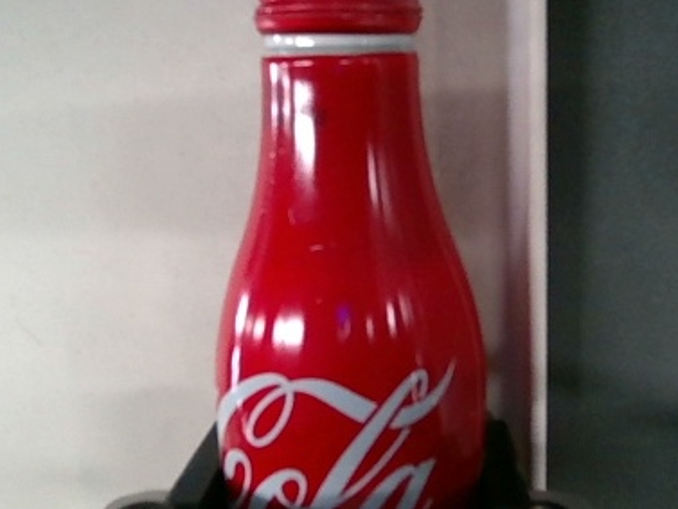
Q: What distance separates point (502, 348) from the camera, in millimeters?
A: 160 mm
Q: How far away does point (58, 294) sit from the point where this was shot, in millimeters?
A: 201 mm
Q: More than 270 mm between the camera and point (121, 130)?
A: no
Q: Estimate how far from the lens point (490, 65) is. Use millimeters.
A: 144 mm
